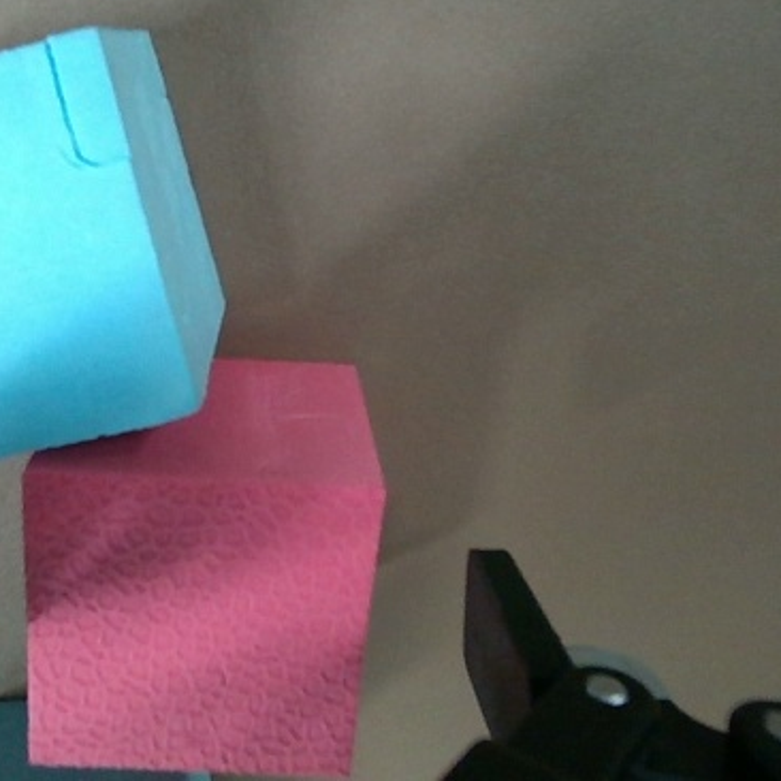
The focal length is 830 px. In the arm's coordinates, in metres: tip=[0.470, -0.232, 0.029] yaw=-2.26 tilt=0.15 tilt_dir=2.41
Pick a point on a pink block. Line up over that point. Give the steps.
Pink block: pixel (201, 570)
Where the gripper would land: (223, 590)
Offset right in the image ≈ -0.002 m
Offset up in the image ≈ 0.019 m
Image right, in the arm's axes = (cos(yaw), sin(yaw)) = (cos(-2.26), sin(-2.26)) = (-0.636, -0.772)
Image up, in the arm's axes = (-sin(yaw), cos(yaw)) = (0.772, -0.636)
Move = offset right * image right + offset up * image up = -0.002 * (-0.636, -0.772) + 0.019 * (0.772, -0.636) = (0.016, -0.011) m
Goal = tip + move = (0.470, -0.232) + (0.016, -0.011) = (0.486, -0.243) m
Length of the move = sqrt(0.016^2 + (-0.011)^2) = 0.019 m
Lined up to begin with (within 0.02 m)? 0.019 < 0.02, so yes
